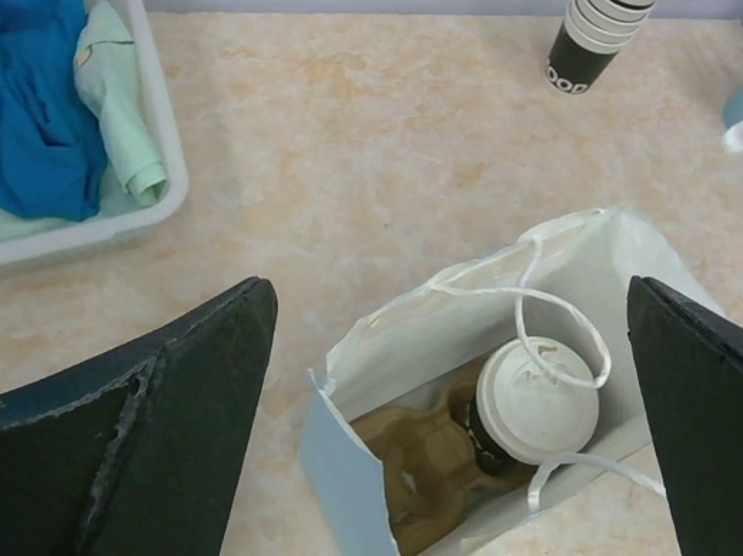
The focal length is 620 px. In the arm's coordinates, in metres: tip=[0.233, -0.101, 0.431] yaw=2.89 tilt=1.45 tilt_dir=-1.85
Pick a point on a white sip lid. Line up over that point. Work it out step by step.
White sip lid: pixel (538, 412)
Going straight down, the gripper lands at: (323, 514)
Offset right in the picture ≈ 0.133 m
Offset up in the picture ≈ 0.053 m
Picture right, in the arm's axes = (cos(yaw), sin(yaw)) = (cos(2.89), sin(2.89)) = (-0.969, 0.249)
Picture up, in the arm's axes = (-sin(yaw), cos(yaw)) = (-0.249, -0.969)
Move = offset right × picture right + offset up × picture up = 0.133 × (-0.969, 0.249) + 0.053 × (-0.249, -0.969) = (-0.142, -0.018) m
Goal = tip + move = (0.233, -0.101) + (-0.142, -0.018) = (0.091, -0.119) m
Distance to move = √((-0.142)² + (-0.018)²) = 0.143 m
Lined up before moving (within 0.02 m)? 0.143 ≥ 0.02, so no
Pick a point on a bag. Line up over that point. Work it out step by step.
Bag: pixel (575, 260)
Going straight down, the gripper lands at: (323, 514)
Offset right in the picture ≈ 0.141 m
Offset up in the picture ≈ 0.139 m
Picture right, in the arm's axes = (cos(yaw), sin(yaw)) = (cos(2.89), sin(2.89)) = (-0.969, 0.249)
Picture up, in the arm's axes = (-sin(yaw), cos(yaw)) = (-0.249, -0.969)
Move = offset right × picture right + offset up × picture up = 0.141 × (-0.969, 0.249) + 0.139 × (-0.249, -0.969) = (-0.171, -0.100) m
Goal = tip + move = (0.233, -0.101) + (-0.171, -0.100) = (0.062, -0.201) m
Distance to move = √((-0.171)² + (-0.100)²) = 0.198 m
Lined up before moving (within 0.02 m)? 0.198 ≥ 0.02, so no
